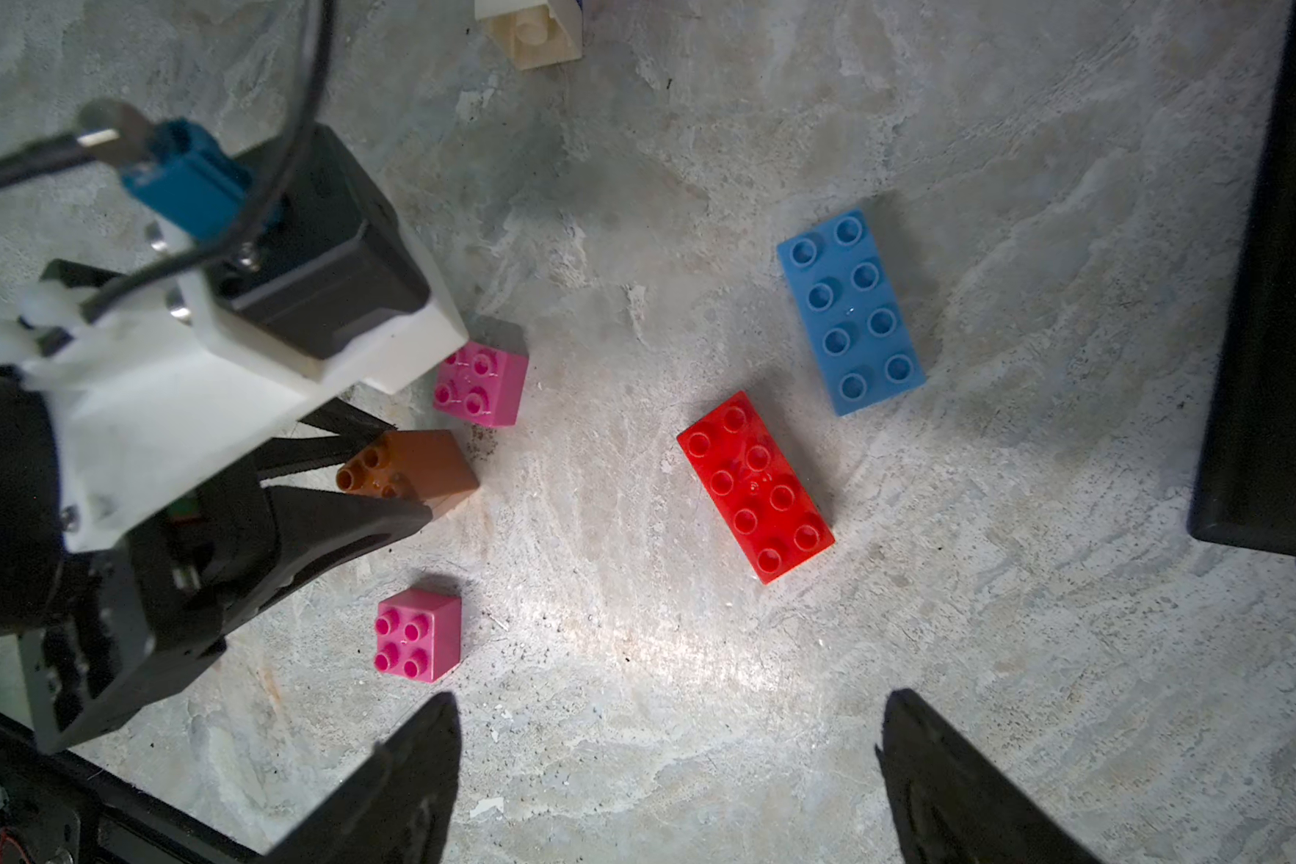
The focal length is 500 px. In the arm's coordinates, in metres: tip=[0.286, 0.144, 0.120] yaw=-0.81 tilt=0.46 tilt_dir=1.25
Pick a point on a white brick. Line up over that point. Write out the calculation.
White brick: at (534, 31)
Going straight down, the gripper lands at: (730, 547)
Offset right in the picture ~ -0.078 m
Offset up in the picture ~ 0.194 m
Picture right, in the arm's axes = (cos(yaw), sin(yaw)) = (cos(-0.81), sin(-0.81)) = (0.689, -0.724)
Picture up, in the arm's axes = (-sin(yaw), cos(yaw)) = (0.724, 0.689)
Move = offset right * picture right + offset up * picture up = -0.078 * (0.689, -0.724) + 0.194 * (0.724, 0.689) = (0.087, 0.190) m
Goal = tip + move = (0.286, 0.144) + (0.087, 0.190) = (0.373, 0.334) m
Length of the move = sqrt(0.087**2 + 0.190**2) = 0.209 m
Lined up to begin with (within 0.02 m)? 0.209 >= 0.02, so no
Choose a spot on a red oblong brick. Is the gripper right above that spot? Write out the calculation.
Red oblong brick: at (755, 489)
Going straight down, the gripper lands at: (730, 547)
Offset right in the picture ~ 0.011 m
Offset up in the picture ~ 0.026 m
Picture right, in the arm's axes = (cos(yaw), sin(yaw)) = (cos(-0.81), sin(-0.81)) = (0.689, -0.724)
Picture up, in the arm's axes = (-sin(yaw), cos(yaw)) = (0.724, 0.689)
Move = offset right * picture right + offset up * picture up = 0.011 * (0.689, -0.724) + 0.026 * (0.724, 0.689) = (0.026, 0.010) m
Goal = tip + move = (0.286, 0.144) + (0.026, 0.010) = (0.312, 0.154) m
Length of the move = sqrt(0.026**2 + 0.010**2) = 0.028 m
Lined up (within 0.02 m)? 0.028 >= 0.02, so no
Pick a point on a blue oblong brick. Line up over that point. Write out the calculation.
Blue oblong brick: at (850, 313)
Going straight down, the gripper lands at: (730, 547)
Offset right in the picture ~ 0.042 m
Offset up in the picture ~ 0.085 m
Picture right, in the arm's axes = (cos(yaw), sin(yaw)) = (cos(-0.81), sin(-0.81)) = (0.689, -0.724)
Picture up, in the arm's axes = (-sin(yaw), cos(yaw)) = (0.724, 0.689)
Move = offset right * picture right + offset up * picture up = 0.042 * (0.689, -0.724) + 0.085 * (0.724, 0.689) = (0.090, 0.028) m
Goal = tip + move = (0.286, 0.144) + (0.090, 0.028) = (0.376, 0.172) m
Length of the move = sqrt(0.090**2 + 0.028**2) = 0.094 m
Lined up to begin with (within 0.02 m)? 0.094 >= 0.02, so no
